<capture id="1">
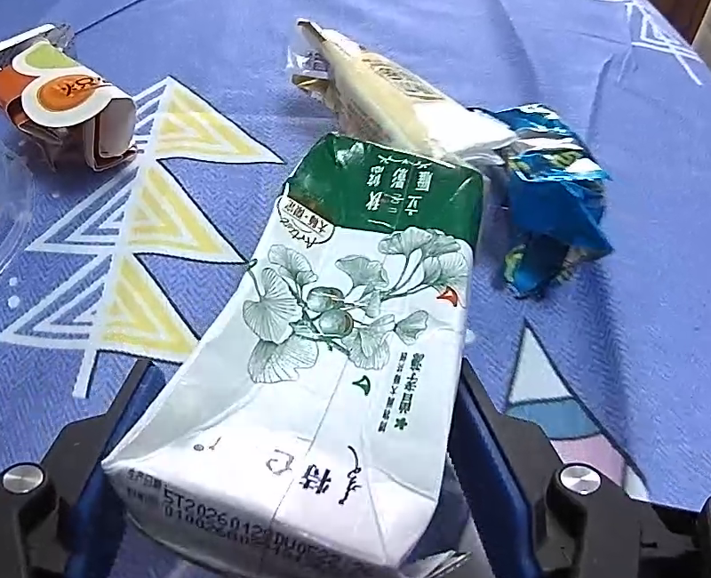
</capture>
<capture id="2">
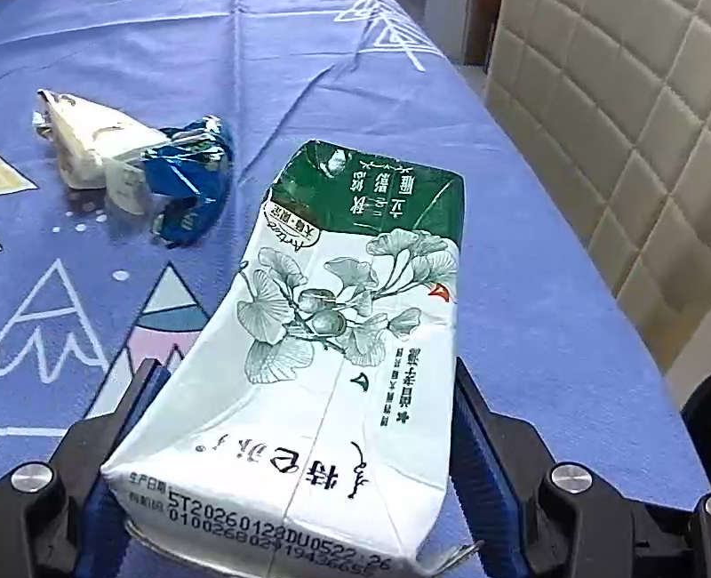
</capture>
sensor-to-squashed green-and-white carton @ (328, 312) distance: 4.2 inches
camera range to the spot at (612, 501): 2.9 inches
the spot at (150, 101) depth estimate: 11.9 inches
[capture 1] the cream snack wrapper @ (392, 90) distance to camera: 6.4 inches
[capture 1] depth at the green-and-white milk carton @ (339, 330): 4.1 inches
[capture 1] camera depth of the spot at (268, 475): 3.1 inches
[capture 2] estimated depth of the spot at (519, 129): 22.3 inches
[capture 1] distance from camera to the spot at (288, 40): 9.4 inches
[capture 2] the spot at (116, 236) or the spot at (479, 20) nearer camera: The spot at (116, 236)
